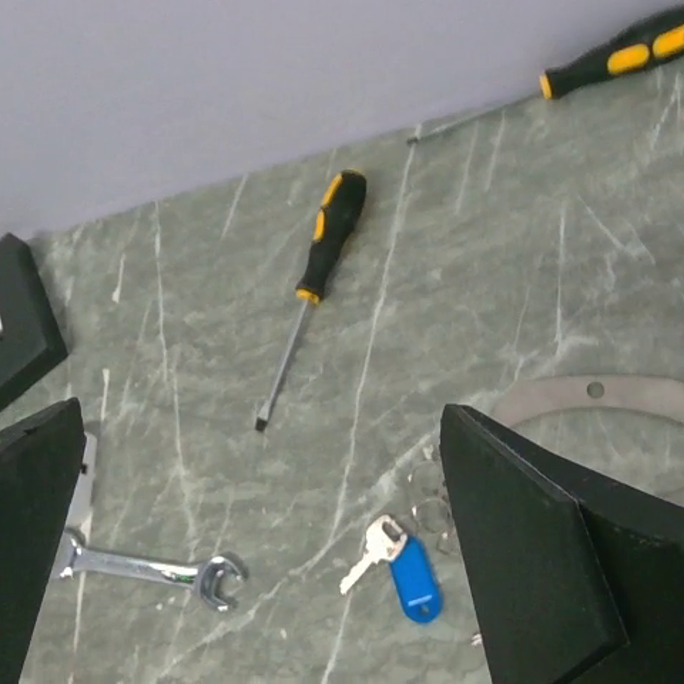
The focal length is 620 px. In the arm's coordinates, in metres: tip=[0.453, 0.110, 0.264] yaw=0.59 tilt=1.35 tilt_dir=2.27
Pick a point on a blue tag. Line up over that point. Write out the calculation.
Blue tag: at (411, 570)
Where the gripper would land: (469, 547)
Gap right in the image ≈ -0.033 m
Gap up in the image ≈ -0.012 m
Image right, in the arm's axes = (cos(yaw), sin(yaw)) = (cos(0.59), sin(0.59)) = (0.831, 0.556)
Image up, in the arm's axes = (-sin(yaw), cos(yaw)) = (-0.556, 0.831)
Move = gap right × image right + gap up × image up = -0.033 × (0.831, 0.556) + (-0.012) × (-0.556, 0.831) = (-0.021, -0.028) m
New position = tip + move = (0.453, 0.110) + (-0.021, -0.028) = (0.432, 0.082) m
Distance to move = √((-0.021)² + (-0.028)²) = 0.035 m
Lined up before moving (within 0.02 m)? 0.035 ≥ 0.02, so no
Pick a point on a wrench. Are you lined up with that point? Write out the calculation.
Wrench: at (193, 576)
Where the gripper would land: (469, 547)
Gap right in the image ≈ -0.181 m
Gap up in the image ≈ -0.009 m
Image right, in the arm's axes = (cos(yaw), sin(yaw)) = (cos(0.59), sin(0.59)) = (0.831, 0.556)
Image up, in the arm's axes = (-sin(yaw), cos(yaw)) = (-0.556, 0.831)
Move = gap right × image right + gap up × image up = -0.181 × (0.831, 0.556) + (-0.009) × (-0.556, 0.831) = (-0.145, -0.108) m
New position = tip + move = (0.453, 0.110) + (-0.145, -0.108) = (0.308, 0.002) m
Distance to move = √((-0.145)² + (-0.108)²) = 0.181 m
Lined up (within 0.02 m)? 0.181 ≥ 0.02, so no
